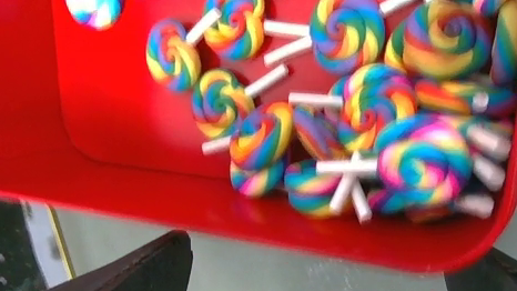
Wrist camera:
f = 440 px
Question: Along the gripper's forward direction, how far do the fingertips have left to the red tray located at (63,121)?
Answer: 2.3 inches

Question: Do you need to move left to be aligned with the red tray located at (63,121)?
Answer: Yes

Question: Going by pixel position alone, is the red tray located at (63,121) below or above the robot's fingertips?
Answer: Above

